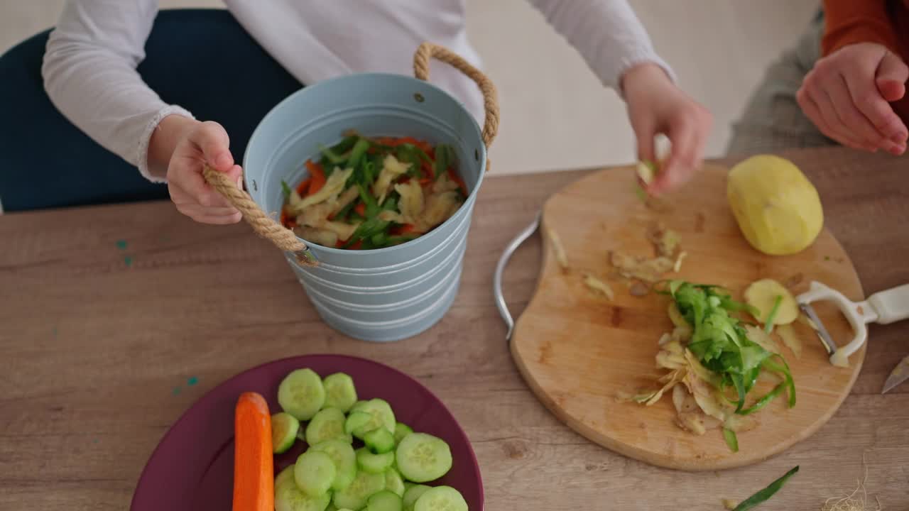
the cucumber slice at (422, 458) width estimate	4.2 centimetres
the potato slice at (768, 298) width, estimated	5.0 centimetres
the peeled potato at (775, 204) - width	7.5 centimetres
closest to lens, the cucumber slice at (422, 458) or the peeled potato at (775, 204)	The cucumber slice
